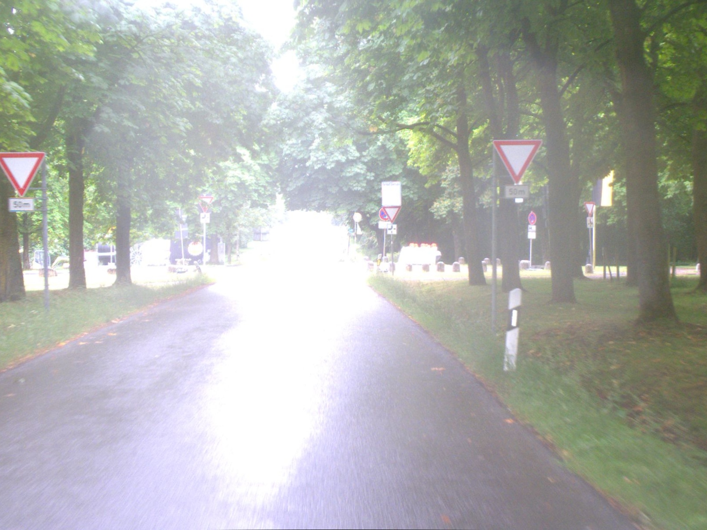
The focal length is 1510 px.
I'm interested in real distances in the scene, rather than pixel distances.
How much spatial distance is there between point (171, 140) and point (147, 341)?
82.8ft

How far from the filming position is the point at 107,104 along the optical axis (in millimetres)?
40664

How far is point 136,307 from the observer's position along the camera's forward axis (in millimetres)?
30495

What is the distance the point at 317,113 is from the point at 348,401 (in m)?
37.7

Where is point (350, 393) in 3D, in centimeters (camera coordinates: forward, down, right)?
(1494, 126, -3)

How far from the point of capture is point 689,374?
1794cm

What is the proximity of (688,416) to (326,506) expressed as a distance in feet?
24.1

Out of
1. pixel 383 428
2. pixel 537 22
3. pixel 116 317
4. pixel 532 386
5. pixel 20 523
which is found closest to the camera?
pixel 20 523

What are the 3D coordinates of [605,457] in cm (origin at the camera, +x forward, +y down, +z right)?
(1065, 134, 177)

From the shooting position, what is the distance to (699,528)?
8.69 metres

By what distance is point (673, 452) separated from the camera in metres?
12.4

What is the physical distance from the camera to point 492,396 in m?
15.0

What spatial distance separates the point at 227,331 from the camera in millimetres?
23497

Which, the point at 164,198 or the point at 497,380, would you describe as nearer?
the point at 497,380

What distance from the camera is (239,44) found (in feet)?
144

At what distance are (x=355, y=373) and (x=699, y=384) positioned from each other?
3.85 metres

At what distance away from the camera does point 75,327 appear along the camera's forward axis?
23.3m

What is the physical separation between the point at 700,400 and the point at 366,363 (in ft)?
13.3

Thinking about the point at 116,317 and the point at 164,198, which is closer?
the point at 116,317

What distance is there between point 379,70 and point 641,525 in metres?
34.9

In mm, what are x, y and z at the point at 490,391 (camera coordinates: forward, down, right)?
(15481, 1281, 1399)

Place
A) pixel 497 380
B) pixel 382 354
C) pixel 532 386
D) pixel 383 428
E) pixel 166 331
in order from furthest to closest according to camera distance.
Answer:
pixel 166 331 > pixel 382 354 > pixel 497 380 > pixel 532 386 > pixel 383 428

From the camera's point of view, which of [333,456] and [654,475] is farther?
[333,456]
